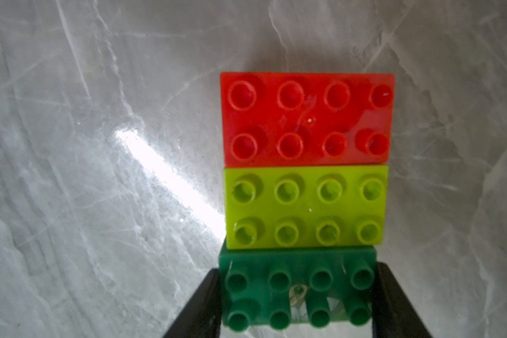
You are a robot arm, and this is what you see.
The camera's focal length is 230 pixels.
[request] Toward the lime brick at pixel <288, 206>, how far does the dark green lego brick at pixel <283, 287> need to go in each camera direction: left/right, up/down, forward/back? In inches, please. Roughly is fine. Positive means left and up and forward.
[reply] [+0, +1, +0]
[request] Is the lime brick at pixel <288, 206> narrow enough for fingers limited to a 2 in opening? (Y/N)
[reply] Y
